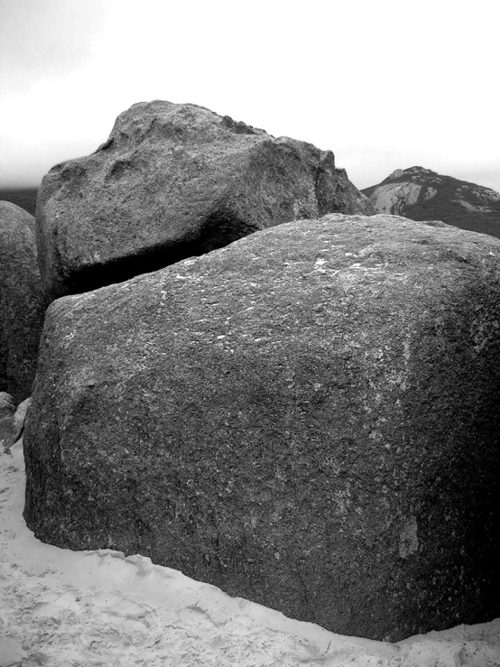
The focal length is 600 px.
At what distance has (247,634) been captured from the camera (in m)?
3.30

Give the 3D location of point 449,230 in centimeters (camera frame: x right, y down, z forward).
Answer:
(160, -83, 487)

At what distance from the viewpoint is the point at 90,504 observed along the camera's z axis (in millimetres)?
4059

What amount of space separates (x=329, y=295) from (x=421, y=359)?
759mm

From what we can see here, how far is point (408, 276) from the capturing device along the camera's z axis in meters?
4.11

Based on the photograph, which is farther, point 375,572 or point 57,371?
point 57,371

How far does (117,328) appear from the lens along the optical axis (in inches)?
177

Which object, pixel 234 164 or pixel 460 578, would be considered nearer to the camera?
pixel 460 578

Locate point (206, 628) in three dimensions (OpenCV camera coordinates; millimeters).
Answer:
(-241, 1626, 3324)

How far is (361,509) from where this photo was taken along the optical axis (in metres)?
3.50

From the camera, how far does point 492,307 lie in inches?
158

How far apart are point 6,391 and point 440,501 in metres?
5.94

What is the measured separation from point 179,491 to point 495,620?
6.74ft

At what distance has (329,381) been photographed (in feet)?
12.1

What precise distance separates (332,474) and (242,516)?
24.1 inches

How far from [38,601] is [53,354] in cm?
187

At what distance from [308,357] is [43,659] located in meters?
2.19

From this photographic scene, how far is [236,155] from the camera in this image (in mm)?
6270

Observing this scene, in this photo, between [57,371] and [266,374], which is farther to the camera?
[57,371]

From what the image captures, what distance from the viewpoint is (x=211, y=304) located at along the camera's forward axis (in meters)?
4.33

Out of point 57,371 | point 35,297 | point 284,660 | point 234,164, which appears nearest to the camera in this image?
point 284,660

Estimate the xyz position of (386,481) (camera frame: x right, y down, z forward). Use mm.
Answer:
(796, 862, 3514)

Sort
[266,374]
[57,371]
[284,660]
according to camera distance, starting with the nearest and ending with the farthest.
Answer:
[284,660] → [266,374] → [57,371]
